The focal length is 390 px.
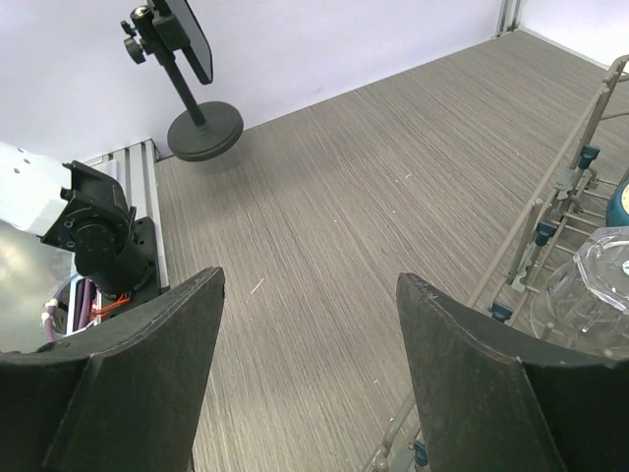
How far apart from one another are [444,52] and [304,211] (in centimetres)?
50.8

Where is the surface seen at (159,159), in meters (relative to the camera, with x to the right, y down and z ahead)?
(-0.276, -0.134, 0.678)

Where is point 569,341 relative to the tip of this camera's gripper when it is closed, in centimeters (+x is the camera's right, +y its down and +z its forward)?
(18.6, 5.9, 12.6)

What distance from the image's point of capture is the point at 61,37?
54.5 centimetres

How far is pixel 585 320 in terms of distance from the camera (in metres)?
0.253

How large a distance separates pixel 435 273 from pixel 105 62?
57.2 centimetres

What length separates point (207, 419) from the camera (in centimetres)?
35.4

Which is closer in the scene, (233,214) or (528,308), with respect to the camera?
(528,308)

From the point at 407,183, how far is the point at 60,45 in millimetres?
533

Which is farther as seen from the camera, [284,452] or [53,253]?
[53,253]

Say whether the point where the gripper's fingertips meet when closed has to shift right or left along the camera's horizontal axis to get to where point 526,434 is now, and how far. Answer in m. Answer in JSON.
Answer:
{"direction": "right", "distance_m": 0.037}

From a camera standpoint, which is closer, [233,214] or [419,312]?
[419,312]

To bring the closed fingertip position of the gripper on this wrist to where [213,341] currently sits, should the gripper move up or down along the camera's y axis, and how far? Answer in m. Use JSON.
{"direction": "down", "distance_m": 0.020}

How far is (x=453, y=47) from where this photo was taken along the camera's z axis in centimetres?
76.6

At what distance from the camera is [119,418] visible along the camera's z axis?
7.3cm

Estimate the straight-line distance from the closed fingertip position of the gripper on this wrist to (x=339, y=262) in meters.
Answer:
0.294

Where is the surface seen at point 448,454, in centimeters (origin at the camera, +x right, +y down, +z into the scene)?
(3.2, 5.3, 9.2)

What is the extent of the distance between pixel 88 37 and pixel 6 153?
0.320 metres

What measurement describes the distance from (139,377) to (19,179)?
34.0cm

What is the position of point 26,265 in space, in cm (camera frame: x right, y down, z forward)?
(-40.6, 4.1, 53.3)

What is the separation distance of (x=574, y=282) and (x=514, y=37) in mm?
615

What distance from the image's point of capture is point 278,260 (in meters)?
0.460

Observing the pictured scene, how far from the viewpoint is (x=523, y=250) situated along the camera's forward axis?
0.279 meters

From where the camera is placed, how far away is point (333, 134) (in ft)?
1.965

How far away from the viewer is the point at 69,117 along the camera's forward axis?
0.619m

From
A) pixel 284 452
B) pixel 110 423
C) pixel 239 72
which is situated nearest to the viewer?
pixel 110 423

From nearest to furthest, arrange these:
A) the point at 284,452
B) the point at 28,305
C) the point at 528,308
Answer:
the point at 284,452, the point at 528,308, the point at 28,305
